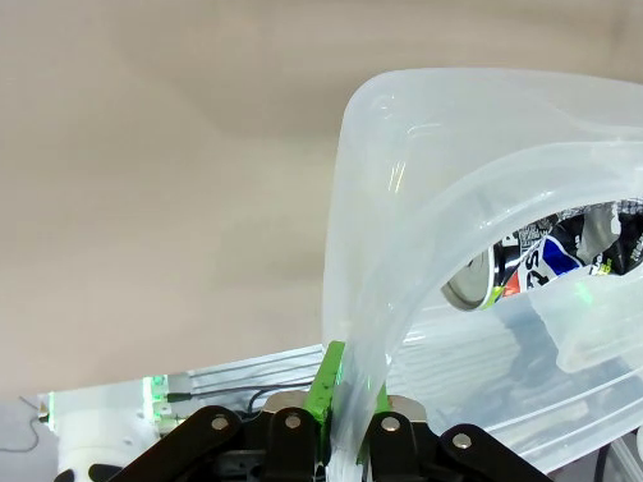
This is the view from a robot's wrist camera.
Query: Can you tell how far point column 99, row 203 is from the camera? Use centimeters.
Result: It's about 27.9 cm away.
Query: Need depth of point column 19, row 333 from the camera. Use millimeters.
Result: It's roughly 313 mm from the lens.
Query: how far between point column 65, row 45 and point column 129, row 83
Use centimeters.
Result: It's about 4.5 cm.
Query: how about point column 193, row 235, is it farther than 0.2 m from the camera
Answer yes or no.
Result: Yes.
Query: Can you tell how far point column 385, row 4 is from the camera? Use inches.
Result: The depth is 9.9 in.
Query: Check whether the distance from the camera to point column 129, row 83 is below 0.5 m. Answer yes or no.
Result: Yes.
